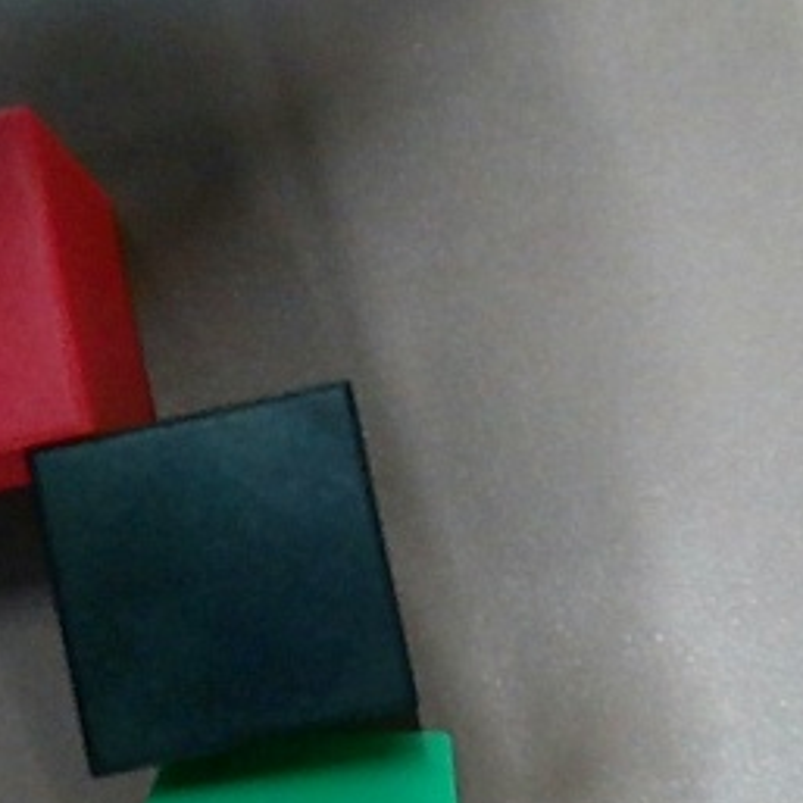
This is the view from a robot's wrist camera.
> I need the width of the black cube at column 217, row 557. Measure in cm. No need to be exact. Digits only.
3
